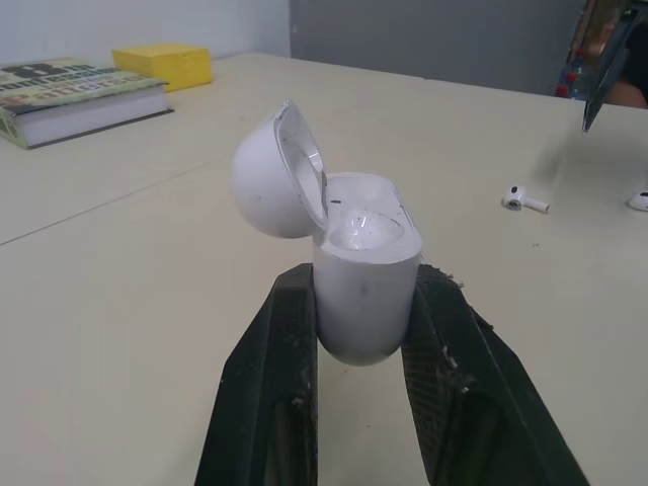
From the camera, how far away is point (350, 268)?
7.0 cm

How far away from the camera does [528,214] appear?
0.28m

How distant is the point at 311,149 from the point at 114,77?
50.6 centimetres

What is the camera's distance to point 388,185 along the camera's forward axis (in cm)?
9.3

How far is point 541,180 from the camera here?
1.073 feet

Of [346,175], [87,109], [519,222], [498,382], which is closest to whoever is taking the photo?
[498,382]

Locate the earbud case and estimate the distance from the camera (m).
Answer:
(363, 293), 0.072 m

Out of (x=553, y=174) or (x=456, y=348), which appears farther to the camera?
(x=553, y=174)

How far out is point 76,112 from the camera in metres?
0.41

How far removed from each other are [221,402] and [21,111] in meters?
0.44

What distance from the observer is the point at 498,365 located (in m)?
0.06

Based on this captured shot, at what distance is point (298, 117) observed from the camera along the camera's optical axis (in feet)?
0.28

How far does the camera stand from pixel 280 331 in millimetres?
67

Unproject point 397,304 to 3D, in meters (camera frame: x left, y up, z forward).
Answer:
(-0.014, -0.011, 0.075)

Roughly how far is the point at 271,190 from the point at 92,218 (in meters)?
0.26

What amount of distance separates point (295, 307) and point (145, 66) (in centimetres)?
60.8

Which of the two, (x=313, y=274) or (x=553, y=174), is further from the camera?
(x=553, y=174)

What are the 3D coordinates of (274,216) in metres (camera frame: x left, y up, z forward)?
(0.009, 0.005, 0.073)
